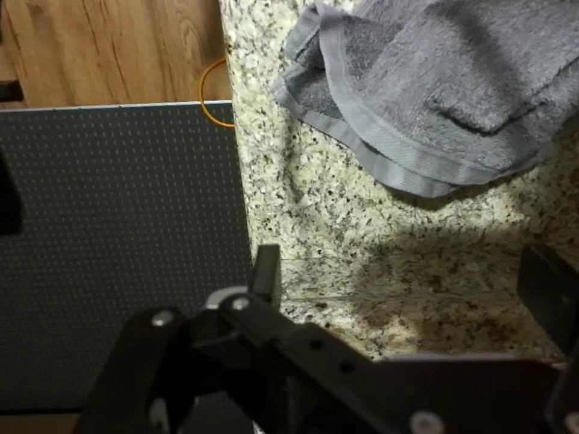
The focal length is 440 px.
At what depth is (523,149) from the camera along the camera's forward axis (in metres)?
0.311

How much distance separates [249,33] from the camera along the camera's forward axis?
1.313ft

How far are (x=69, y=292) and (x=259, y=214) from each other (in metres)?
1.373

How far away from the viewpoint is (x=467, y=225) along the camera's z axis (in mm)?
481

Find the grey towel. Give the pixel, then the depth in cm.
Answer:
(438, 90), 26.9 cm

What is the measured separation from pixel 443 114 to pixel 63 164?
53.31 inches

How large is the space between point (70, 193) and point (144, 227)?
23.8 cm

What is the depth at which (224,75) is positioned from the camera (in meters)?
1.251

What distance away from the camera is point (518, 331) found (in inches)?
15.73

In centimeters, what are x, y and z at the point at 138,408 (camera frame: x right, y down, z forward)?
(-2.7, 3.4, 8.1)

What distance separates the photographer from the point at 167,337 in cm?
10.1

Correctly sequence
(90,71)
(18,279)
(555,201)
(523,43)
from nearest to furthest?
(523,43) → (555,201) → (90,71) → (18,279)

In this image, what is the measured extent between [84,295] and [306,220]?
4.528 ft

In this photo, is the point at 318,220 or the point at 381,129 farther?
the point at 318,220

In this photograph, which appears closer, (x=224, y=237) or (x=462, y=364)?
(x=462, y=364)

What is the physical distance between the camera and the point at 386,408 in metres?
0.071

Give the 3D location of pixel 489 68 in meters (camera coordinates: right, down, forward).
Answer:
(0.125, -0.093, 0.269)

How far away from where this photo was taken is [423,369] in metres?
0.092

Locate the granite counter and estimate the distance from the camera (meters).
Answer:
[318,193], 0.470 meters
